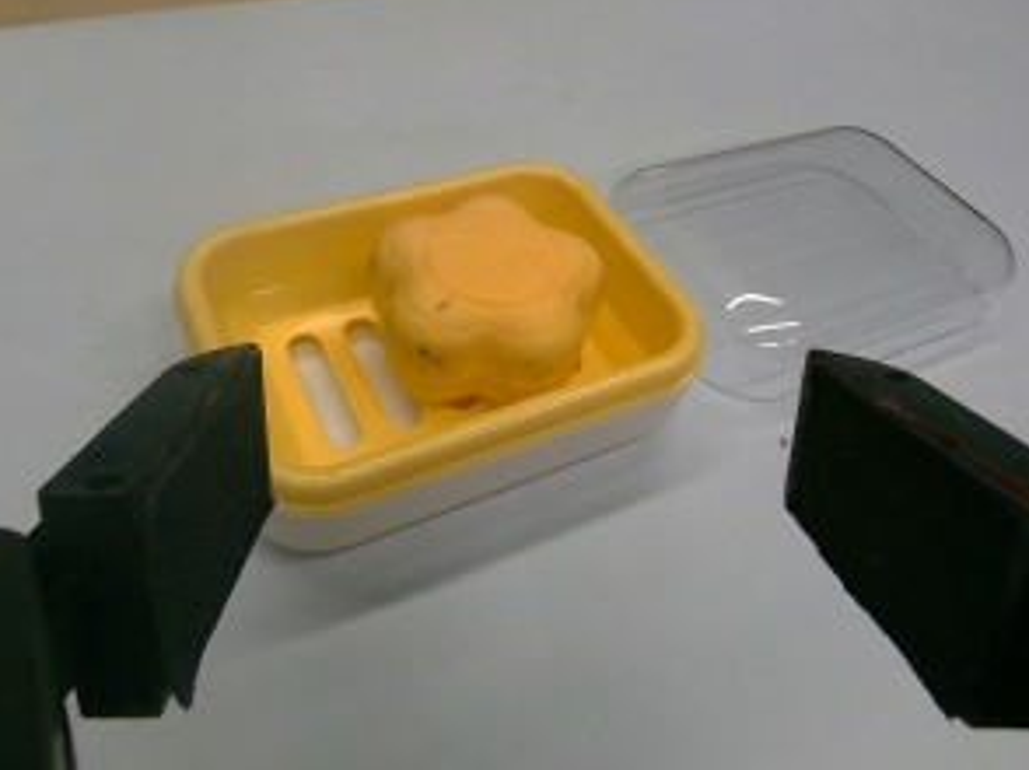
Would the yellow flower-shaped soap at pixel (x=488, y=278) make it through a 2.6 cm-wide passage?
Nope

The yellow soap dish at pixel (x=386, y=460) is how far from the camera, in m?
Roughly 0.170 m from the viewpoint.

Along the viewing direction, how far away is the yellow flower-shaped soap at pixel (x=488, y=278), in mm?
Looks like 196 mm.

